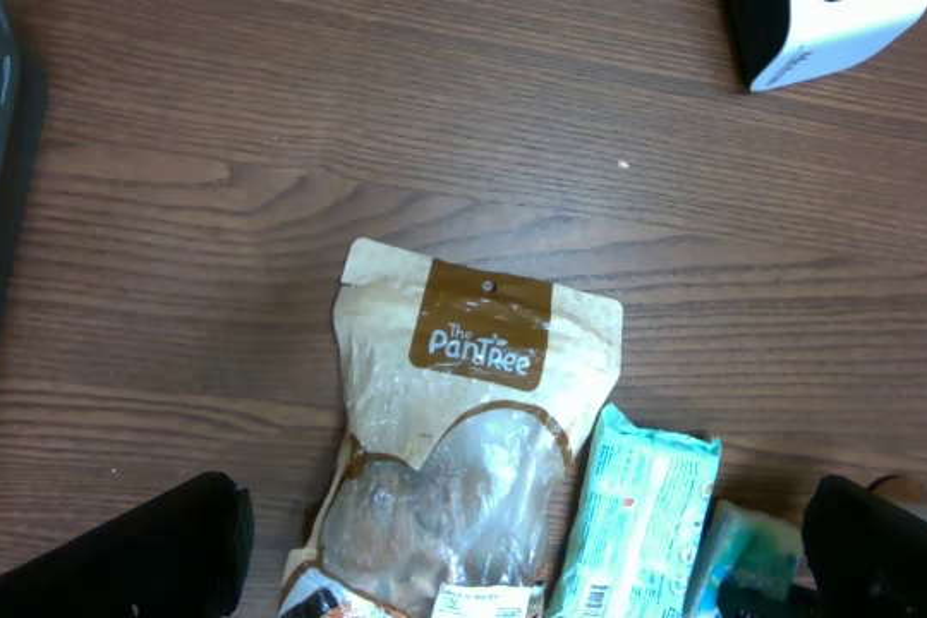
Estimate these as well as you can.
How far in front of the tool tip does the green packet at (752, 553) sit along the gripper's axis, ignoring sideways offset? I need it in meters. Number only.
0.150
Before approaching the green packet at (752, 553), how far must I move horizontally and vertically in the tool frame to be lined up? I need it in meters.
right: 0.138; down: 0.190
